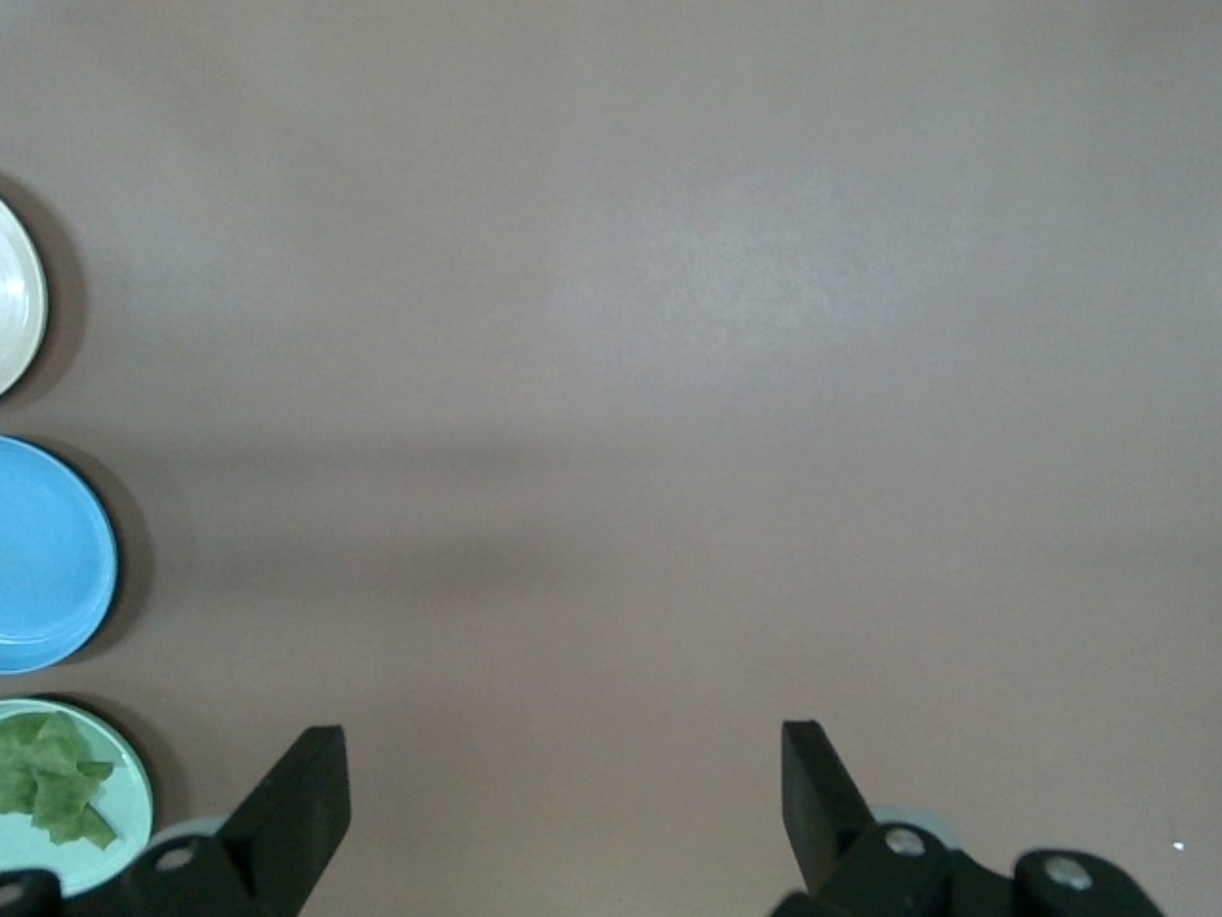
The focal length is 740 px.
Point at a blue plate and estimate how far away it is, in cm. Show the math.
Pixel: (58, 535)
Endpoints: (59, 461), (59, 660)
Size in the image = 660 - 461 = 199 px
Real size ≈ 16.5 cm
Depth = focal length * real size / size in the image = 740 * 16.5 / 199 = 61.4 cm
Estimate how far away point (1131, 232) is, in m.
0.576
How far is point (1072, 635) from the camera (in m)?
0.628
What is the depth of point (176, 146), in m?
0.564
